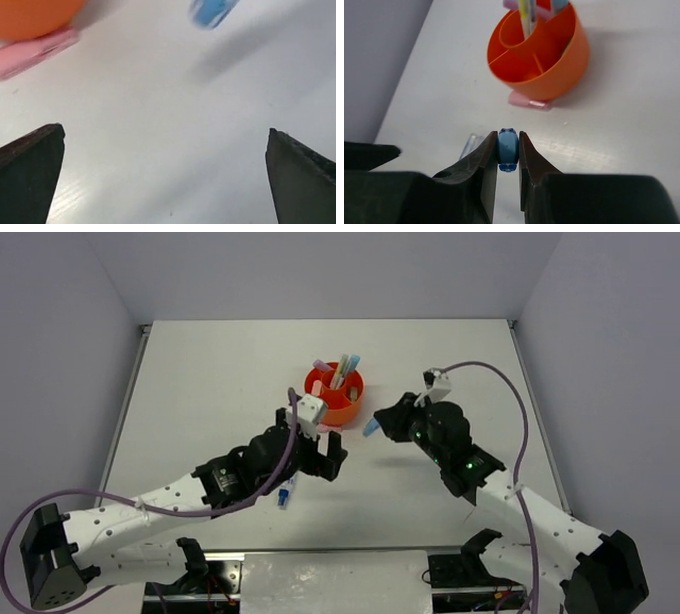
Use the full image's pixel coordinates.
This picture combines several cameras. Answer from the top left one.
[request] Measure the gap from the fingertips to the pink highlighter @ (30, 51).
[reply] The pink highlighter @ (30, 51) sits 234 millimeters from the gripper's fingertips.
